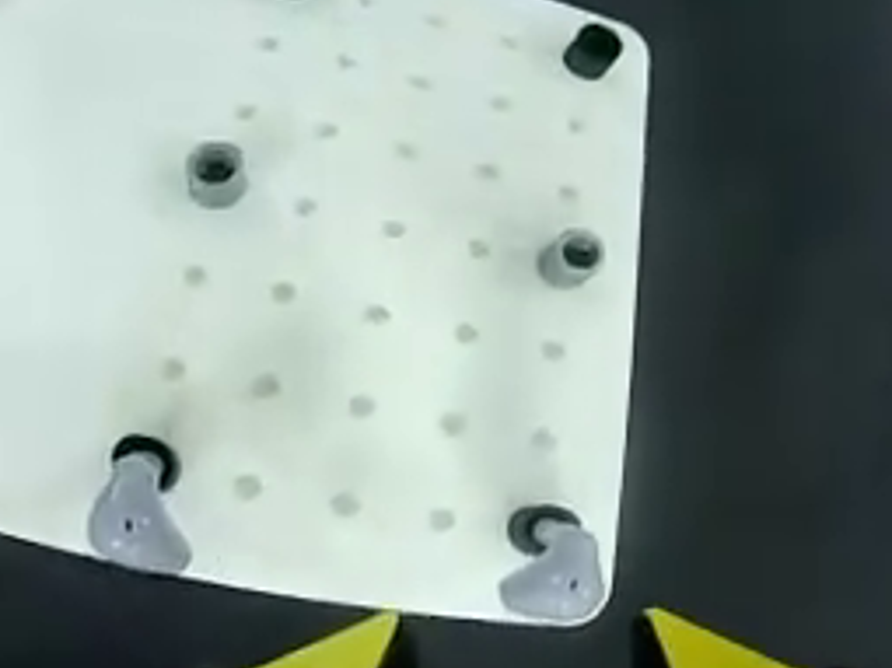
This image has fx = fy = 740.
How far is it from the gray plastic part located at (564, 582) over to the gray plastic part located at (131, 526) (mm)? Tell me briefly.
roughly 71mm
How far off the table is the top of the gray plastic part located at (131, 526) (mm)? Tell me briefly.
It reaches 39mm.
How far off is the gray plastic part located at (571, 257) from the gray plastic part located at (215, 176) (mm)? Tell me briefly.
I get 80mm.
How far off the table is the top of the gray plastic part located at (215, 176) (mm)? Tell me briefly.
It reaches 16mm.
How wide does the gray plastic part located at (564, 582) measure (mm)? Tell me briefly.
That'd be about 15mm.
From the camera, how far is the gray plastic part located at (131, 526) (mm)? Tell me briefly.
That's 96mm.
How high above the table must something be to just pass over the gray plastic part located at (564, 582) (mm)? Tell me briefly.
It reaches 39mm.
